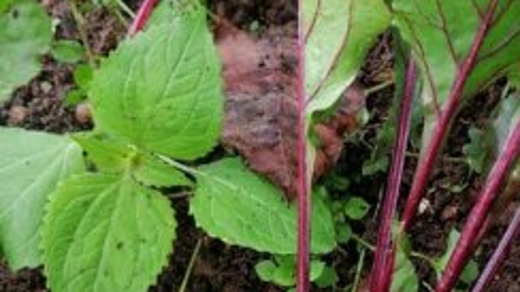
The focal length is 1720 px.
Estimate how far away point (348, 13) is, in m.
0.73
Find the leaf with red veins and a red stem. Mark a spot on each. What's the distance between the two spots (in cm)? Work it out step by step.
Leaf with red veins: at (275, 107), depth ≈ 85.1 cm
Red stem: at (474, 226), depth ≈ 74.5 cm
Difference in the image plane ≈ 11.0 cm
Depth difference = 85.1 - 74.5 = 10.6 cm
Straight-line distance = √(difference in the image plane² + depth difference²) = √(11.0² + 10.6²) = 15.3 cm
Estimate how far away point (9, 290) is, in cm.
86.7
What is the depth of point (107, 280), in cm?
76.7
